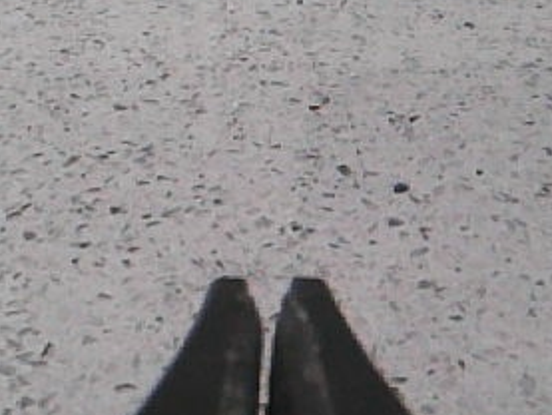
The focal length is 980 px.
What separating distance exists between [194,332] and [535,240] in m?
0.111

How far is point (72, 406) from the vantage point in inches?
6.53

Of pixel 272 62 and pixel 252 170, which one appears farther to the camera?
pixel 272 62

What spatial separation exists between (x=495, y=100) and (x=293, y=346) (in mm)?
143

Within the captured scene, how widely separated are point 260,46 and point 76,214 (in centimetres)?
7.0

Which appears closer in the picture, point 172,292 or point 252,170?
point 172,292

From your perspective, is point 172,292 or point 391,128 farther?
point 391,128

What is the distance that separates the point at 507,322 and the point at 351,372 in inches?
3.71

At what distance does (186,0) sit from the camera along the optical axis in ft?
0.847

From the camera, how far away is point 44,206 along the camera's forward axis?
199mm

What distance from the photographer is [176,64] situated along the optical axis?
0.776 feet

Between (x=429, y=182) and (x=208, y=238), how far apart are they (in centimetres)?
4.8

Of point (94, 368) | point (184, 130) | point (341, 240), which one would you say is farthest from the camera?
point (184, 130)

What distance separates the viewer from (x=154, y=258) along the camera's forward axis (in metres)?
0.189

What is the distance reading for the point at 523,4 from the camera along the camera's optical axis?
257mm

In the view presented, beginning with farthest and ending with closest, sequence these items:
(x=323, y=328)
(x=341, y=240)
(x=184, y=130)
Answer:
1. (x=184, y=130)
2. (x=341, y=240)
3. (x=323, y=328)

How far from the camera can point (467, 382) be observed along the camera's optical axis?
0.170m

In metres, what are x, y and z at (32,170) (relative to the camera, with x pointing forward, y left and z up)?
(0.207, 0.051, 0.008)

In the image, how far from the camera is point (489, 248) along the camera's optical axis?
0.193 m

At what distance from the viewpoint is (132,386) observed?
0.554ft

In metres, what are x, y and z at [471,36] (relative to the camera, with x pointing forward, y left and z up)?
(0.246, -0.050, 0.043)

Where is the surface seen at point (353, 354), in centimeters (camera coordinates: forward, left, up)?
(9.5, -0.7, -1.4)

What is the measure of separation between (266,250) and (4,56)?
3.57 inches
